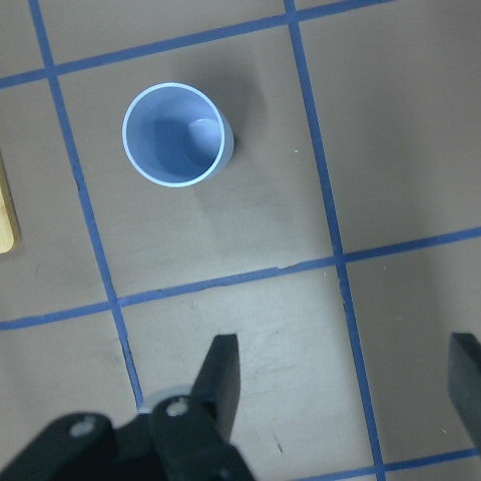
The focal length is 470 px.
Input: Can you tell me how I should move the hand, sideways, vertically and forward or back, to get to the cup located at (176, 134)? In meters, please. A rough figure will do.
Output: left by 0.15, then up by 0.08, then forward by 0.31
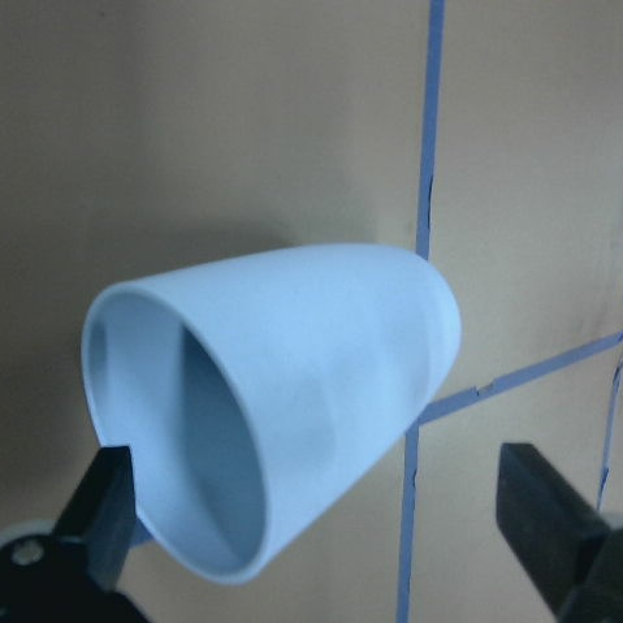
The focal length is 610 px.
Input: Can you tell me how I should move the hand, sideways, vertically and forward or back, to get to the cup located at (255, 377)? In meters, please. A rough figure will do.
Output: left by 0.01, then up by 0.03, then back by 0.03
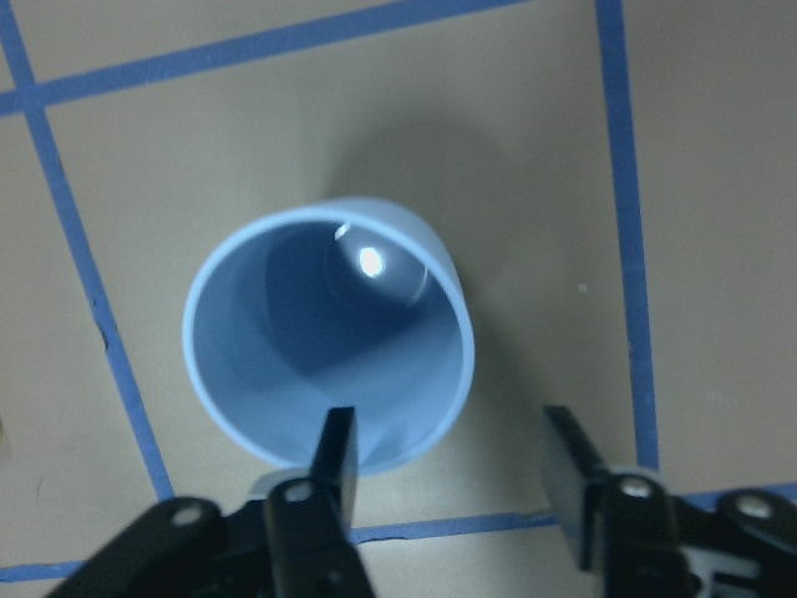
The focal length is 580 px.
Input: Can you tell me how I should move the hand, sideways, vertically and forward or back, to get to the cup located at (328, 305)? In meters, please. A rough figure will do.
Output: left by 0.05, then up by 0.02, then forward by 0.09
